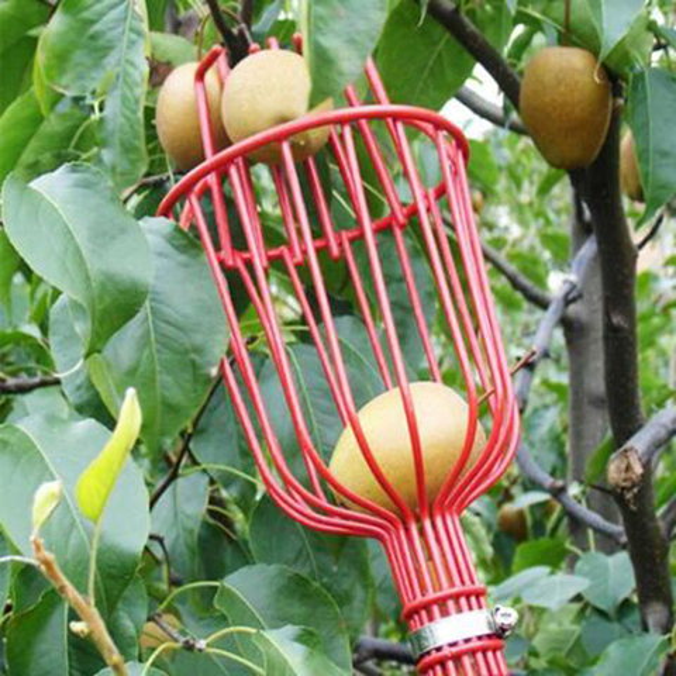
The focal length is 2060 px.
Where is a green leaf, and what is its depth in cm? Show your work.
Pixel: (166, 340)
Edges: (147, 444), (186, 233)
Apparent size = √((186 − 147)² + (444 − 233)²) = 215 px
Physical size ≈ 11.0 cm
Depth = focal length × physical size / apparent size = 2060 × 11.0 / 215 = 105.4 cm
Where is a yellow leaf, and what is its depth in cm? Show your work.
Pixel: (109, 461)
Edges: (85, 514), (135, 390)
Apparent size = √((135 − 85)² + (514 − 390)²) = 134 px
Physical size ≈ 5.5 cm
Depth = focal length × physical size / apparent size = 2060 × 5.5 / 134 = 84.6 cm
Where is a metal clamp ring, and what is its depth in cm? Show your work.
Pixel: (462, 628)
Edges: (409, 642), (517, 614)
Apparent size = √((517 − 409)² + (642 − 614)²) = 112 px
Physical size ≈ 5.2 cm
Depth = focal length × physical size / apparent size = 2060 × 5.2 / 112 = 95.6 cm
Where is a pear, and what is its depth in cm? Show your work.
Pixel: (399, 447)
Edges: (338, 480), (468, 410)
Apparent size = √((468 − 338)² + (480 − 410)²) = 148 px
Physical size ≈ 6.9 cm
Depth = focal length × physical size / apparent size = 2060 × 6.9 / 148 = 96.0 cm
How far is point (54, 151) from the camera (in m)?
1.338
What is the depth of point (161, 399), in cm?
105.6
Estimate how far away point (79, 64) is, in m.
1.141
